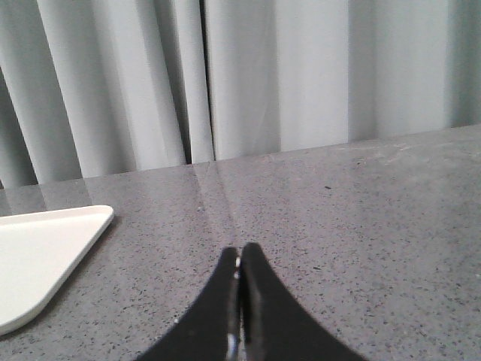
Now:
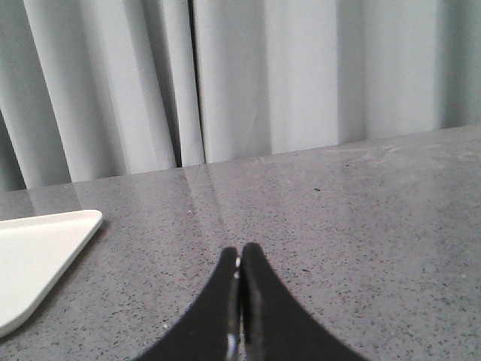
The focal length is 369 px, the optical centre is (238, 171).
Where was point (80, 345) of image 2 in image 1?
[92, 339]
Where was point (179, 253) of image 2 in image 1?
[189, 249]
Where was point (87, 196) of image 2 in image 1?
[98, 192]
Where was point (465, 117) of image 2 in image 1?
[478, 115]
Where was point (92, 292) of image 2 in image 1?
[103, 286]
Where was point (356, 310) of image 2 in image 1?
[368, 309]
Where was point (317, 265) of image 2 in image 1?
[328, 263]
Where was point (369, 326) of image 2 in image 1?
[381, 325]
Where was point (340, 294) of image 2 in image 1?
[352, 292]
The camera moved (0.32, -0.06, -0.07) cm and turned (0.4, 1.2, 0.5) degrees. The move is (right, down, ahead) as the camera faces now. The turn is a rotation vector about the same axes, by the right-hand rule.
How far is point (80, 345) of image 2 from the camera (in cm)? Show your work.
Match in image 1: (92, 339)
Lens distortion: small
Without the rotation = (92, 339) rotated by (-0.4, -1.2, -0.5) degrees = (84, 345)
Parallax in x = 84 - 80 = 4 px, too small to triangulate
Estimated depth ~ 26.2 cm
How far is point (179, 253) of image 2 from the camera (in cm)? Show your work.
Match in image 1: (189, 249)
Lens distortion: small
Without the rotation = (189, 249) rotated by (-0.4, -1.2, -0.5) degrees = (182, 252)
Parallax in x = 182 - 179 = 3 px, too small to triangulate
Estimated depth ~ 36.5 cm
